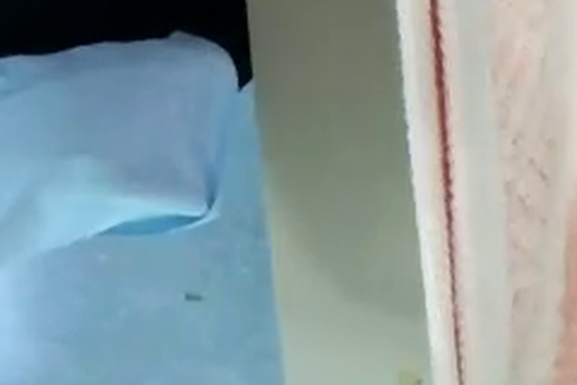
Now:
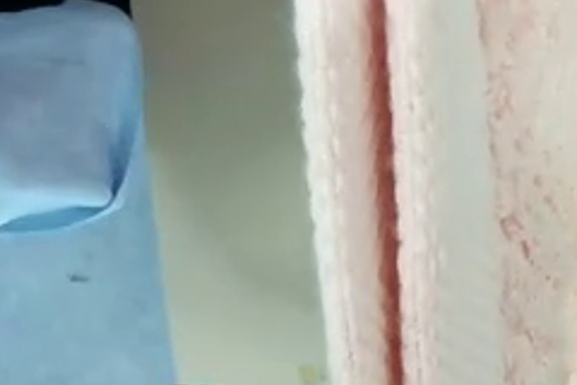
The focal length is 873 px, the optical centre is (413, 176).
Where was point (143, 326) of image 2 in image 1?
[253, 343]
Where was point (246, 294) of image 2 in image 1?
[350, 303]
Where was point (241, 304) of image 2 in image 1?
[346, 312]
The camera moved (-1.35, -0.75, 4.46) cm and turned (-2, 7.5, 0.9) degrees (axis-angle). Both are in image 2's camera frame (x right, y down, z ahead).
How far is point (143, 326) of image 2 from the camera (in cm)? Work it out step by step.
Same point in image 1: (253, 343)
Lens distortion: too large to triangulate
Depth ≈ 164.7 cm
